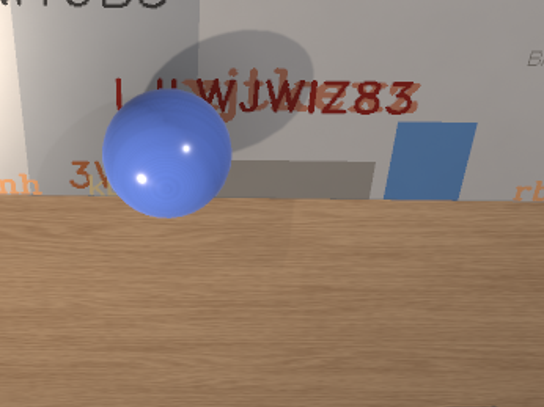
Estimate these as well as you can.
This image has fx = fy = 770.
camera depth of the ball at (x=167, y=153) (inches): 14
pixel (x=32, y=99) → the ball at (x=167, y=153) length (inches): 4
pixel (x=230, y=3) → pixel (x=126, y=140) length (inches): 3
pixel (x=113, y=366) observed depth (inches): 63
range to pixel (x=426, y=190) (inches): 18
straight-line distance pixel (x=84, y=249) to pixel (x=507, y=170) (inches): 43
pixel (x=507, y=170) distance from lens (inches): 18
